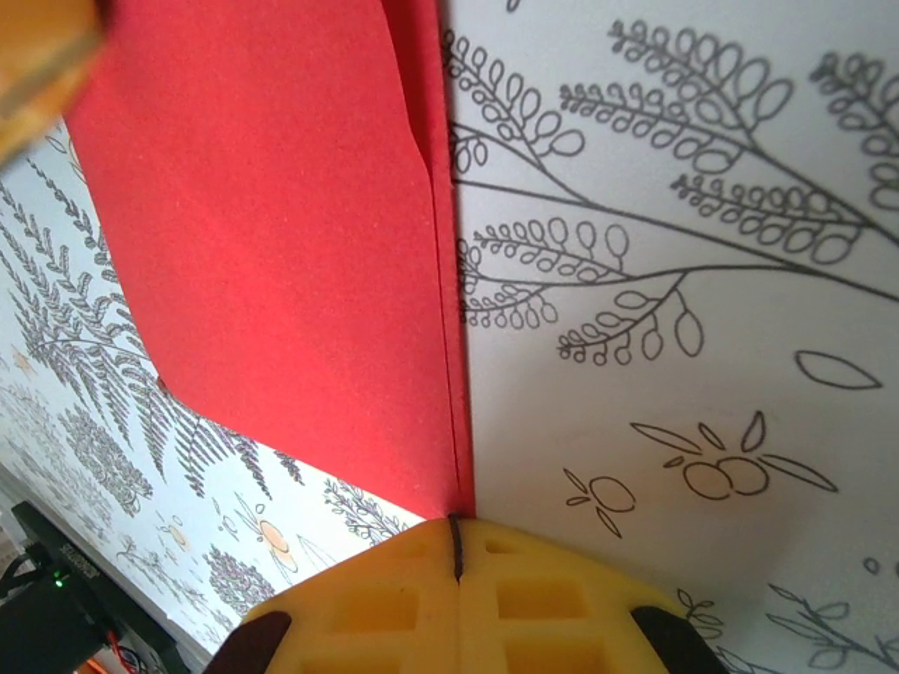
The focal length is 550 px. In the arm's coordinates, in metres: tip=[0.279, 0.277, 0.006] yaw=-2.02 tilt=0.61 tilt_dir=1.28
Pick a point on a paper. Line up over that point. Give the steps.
Paper: at (679, 167)
Going straight down, the gripper lands at: (463, 541)
Error right in the image: about 0.023 m
Error up in the image: about 0.067 m
Image right, in the arm's axes = (cos(yaw), sin(yaw)) = (cos(-2.02), sin(-2.02)) = (-0.434, -0.901)
Image up, in the arm's axes = (-sin(yaw), cos(yaw)) = (0.901, -0.434)
Move = error right * image right + error up * image up = 0.023 * (-0.434, -0.901) + 0.067 * (0.901, -0.434) = (0.050, -0.050) m
New position = tip + move = (0.279, 0.277) + (0.050, -0.050) = (0.329, 0.227) m
Distance to move = sqrt(0.050^2 + (-0.050)^2) = 0.071 m
Lined up to begin with (within 0.02 m)? 0.071 >= 0.02, so no
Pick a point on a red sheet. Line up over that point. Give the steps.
Red sheet: at (263, 146)
Going straight down, the gripper lands at: (463, 541)
Error right in the image: about -0.033 m
Error up in the image: about 0.063 m
Image right, in the arm's axes = (cos(yaw), sin(yaw)) = (cos(-2.02), sin(-2.02)) = (-0.434, -0.901)
Image up, in the arm's axes = (-sin(yaw), cos(yaw)) = (0.901, -0.434)
Move = error right * image right + error up * image up = -0.033 * (-0.434, -0.901) + 0.063 * (0.901, -0.434) = (0.071, 0.002) m
New position = tip + move = (0.279, 0.277) + (0.071, 0.002) = (0.350, 0.279) m
Distance to move = sqrt(0.071^2 + 0.002^2) = 0.071 m
Lined up to begin with (within 0.02 m)? 0.071 >= 0.02, so no
